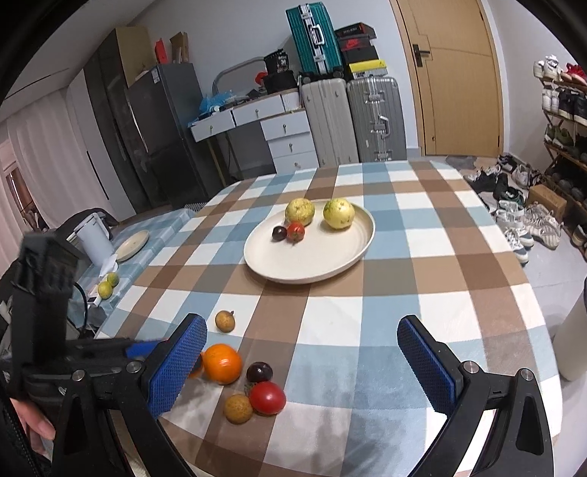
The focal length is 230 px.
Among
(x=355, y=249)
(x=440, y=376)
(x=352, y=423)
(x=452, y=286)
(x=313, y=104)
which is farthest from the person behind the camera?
(x=313, y=104)

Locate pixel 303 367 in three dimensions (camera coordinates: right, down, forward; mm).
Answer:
(9, 124, 199)

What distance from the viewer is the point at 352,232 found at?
0.350m

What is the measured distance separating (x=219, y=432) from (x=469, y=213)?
1.568 ft

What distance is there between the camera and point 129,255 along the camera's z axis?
2.377 feet

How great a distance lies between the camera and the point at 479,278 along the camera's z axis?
0.711 feet

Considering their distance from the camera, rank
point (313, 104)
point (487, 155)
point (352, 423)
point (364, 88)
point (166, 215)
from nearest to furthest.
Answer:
point (352, 423) < point (166, 215) < point (364, 88) < point (313, 104) < point (487, 155)

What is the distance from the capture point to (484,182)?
112.4 cm

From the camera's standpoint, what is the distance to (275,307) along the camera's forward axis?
0.273 metres

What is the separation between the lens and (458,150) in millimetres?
1747

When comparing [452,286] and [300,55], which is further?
[300,55]

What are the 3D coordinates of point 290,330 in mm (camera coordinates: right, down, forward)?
(-4, 100, 239)

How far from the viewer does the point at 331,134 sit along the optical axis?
1.514m

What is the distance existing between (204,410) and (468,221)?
0.454 metres

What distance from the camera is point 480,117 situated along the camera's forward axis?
57.43 inches

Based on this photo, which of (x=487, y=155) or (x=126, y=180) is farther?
(x=126, y=180)

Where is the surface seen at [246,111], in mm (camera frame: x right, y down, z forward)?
(-353, -952, 1525)

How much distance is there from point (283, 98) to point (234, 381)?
169.8 centimetres

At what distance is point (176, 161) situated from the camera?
1893 mm

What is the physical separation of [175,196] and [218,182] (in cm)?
48.9

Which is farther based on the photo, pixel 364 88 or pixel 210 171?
pixel 210 171

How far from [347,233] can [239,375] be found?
0.251 meters

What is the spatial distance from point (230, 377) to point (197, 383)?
0.054m
